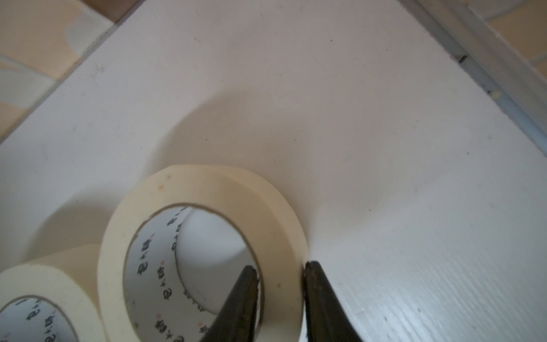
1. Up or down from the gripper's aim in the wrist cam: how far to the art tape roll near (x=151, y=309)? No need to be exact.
20 millimeters down
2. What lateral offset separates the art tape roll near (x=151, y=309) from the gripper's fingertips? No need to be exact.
66 millimeters left
